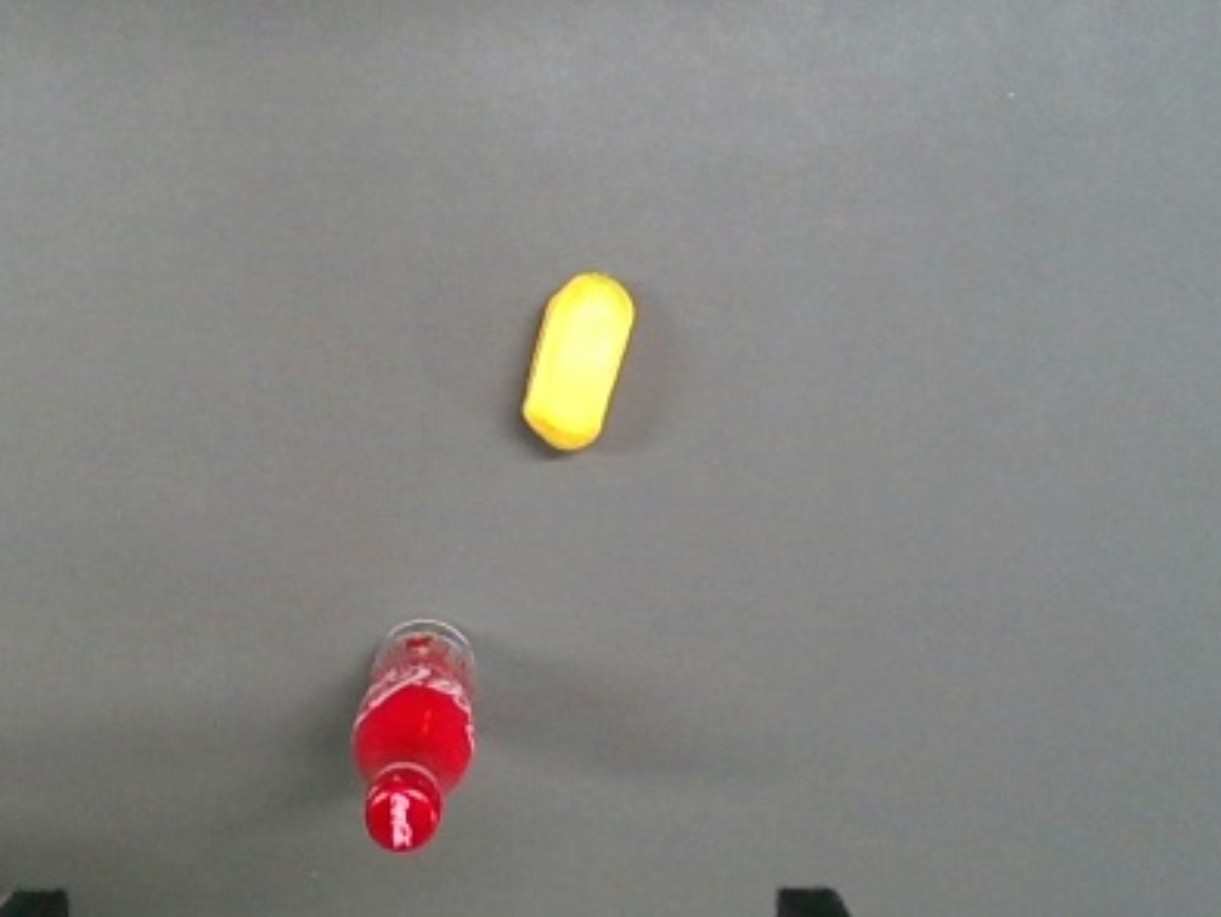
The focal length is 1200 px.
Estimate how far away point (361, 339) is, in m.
0.590
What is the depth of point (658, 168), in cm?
58.1
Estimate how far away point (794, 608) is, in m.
0.619
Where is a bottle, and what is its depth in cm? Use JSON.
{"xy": [413, 726], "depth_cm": 49.5}
